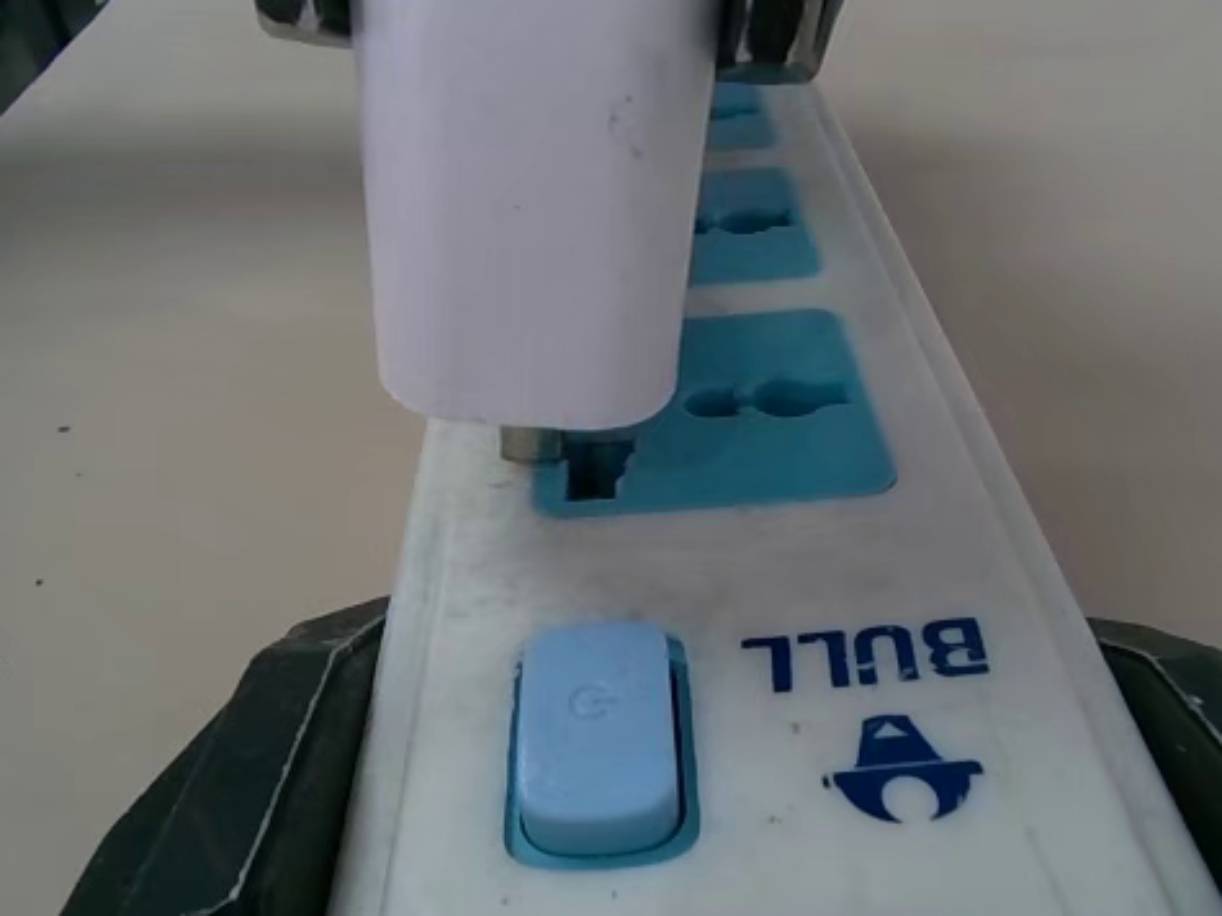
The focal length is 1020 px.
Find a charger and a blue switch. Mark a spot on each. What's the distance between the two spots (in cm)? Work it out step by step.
Charger: pixel (515, 178), depth ≈ 7.0 cm
Blue switch: pixel (592, 742), depth ≈ 6.9 cm
Offset in the image plane ≈ 3.9 cm
Depth offset = 7.0 - 6.9 = 0.1 cm
Total distance = sqrt(offset in the image plane^2 + depth offset^2) = sqrt(3.9^2 + 0.1^2) = 3.9 cm
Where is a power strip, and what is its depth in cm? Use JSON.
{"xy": [857, 768], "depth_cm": 6.9}
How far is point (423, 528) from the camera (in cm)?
8.9
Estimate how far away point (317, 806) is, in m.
0.067
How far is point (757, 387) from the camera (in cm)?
10.1
